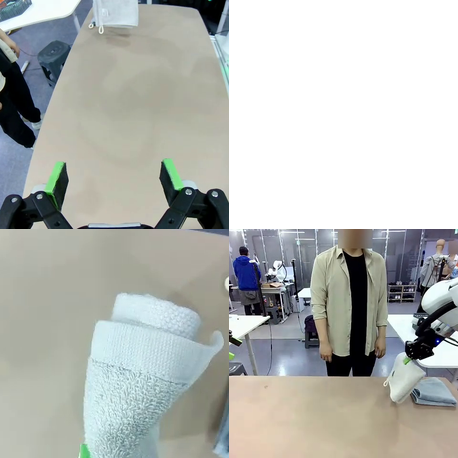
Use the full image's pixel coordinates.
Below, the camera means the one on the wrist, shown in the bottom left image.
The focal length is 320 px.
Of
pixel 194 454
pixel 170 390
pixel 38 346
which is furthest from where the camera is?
pixel 38 346

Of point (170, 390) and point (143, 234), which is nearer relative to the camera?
point (170, 390)

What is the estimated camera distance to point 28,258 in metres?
0.406

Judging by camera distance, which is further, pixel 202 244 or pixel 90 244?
pixel 90 244

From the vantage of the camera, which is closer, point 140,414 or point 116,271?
point 140,414

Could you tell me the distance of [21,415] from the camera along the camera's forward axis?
1.304ft

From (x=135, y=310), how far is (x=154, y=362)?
0.93 inches

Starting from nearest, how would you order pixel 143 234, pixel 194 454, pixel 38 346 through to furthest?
pixel 194 454 → pixel 143 234 → pixel 38 346

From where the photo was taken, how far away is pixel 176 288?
1.114 feet

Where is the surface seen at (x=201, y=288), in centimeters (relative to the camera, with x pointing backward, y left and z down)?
(-33.1, -9.4, -6.0)

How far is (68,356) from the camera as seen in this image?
1.240ft

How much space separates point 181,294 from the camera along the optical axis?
0.337 meters

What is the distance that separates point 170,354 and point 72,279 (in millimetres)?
289

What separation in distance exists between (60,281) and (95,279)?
0.047m

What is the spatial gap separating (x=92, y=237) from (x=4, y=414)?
260 millimetres

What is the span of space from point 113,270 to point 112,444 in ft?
0.903

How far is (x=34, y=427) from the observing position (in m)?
0.390

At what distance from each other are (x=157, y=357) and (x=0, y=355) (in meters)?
0.343

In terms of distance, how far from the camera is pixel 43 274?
0.396 metres

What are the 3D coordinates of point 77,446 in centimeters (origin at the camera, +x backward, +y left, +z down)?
(-36.8, 4.4, 12.4)

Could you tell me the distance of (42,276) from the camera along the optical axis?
396mm

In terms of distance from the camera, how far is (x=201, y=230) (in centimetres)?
120.3

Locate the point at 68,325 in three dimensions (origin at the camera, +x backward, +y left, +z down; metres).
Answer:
(-0.380, 0.055, -0.023)
